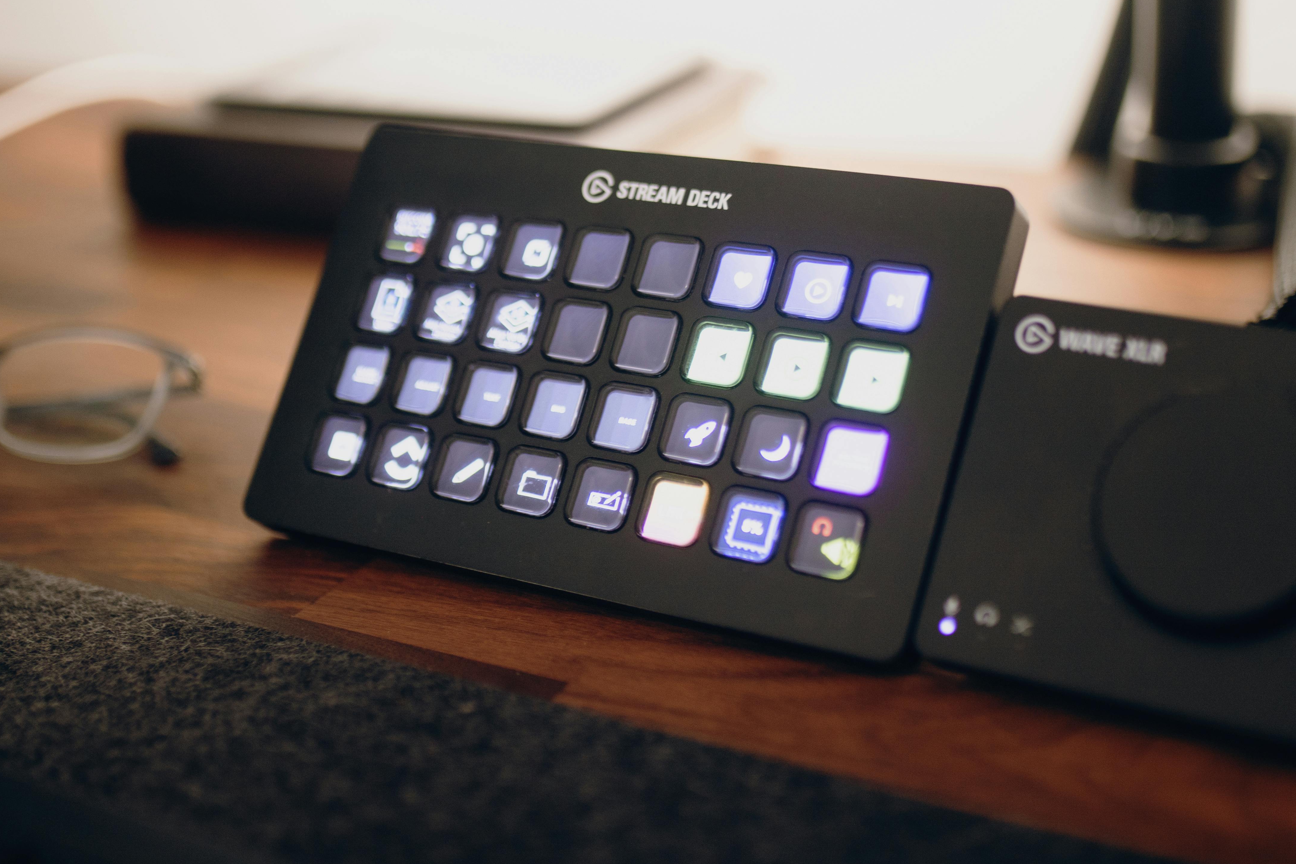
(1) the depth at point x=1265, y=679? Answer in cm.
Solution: 35.0
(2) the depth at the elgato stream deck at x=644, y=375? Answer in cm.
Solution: 40.9
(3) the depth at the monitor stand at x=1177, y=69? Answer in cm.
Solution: 57.5
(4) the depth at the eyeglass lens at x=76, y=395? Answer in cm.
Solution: 53.3
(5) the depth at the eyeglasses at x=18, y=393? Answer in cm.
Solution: 53.8
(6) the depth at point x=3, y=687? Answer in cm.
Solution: 38.9
